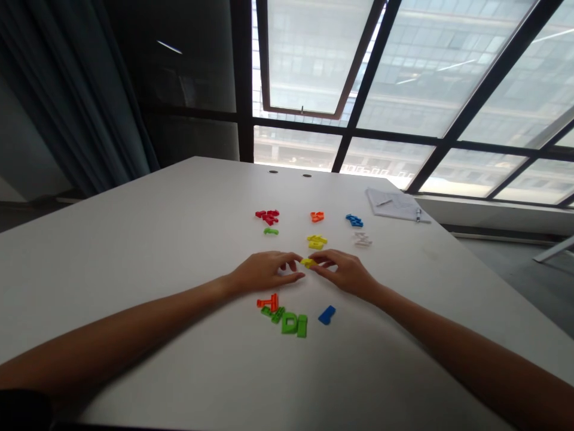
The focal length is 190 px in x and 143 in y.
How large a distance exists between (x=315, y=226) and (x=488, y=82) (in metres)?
1.762

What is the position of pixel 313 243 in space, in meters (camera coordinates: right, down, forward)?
(0.073, 0.099, 0.499)

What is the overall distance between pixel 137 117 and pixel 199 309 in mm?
1863

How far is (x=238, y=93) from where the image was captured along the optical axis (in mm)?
1346

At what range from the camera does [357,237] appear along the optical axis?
1.832 ft

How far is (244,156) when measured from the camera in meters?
1.715

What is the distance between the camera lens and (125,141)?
4.864 ft

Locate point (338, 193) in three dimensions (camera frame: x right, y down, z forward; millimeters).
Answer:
(250, -142, 887)

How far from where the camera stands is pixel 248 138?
60.56 inches

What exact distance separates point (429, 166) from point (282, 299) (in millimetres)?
1966

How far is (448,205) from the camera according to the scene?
63.25 inches

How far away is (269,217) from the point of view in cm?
60.2

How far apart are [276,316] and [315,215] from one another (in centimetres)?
41.9

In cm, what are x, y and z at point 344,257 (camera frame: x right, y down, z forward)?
(11.0, 10.5, 34.9)

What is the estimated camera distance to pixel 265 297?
1.171ft

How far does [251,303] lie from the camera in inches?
13.39
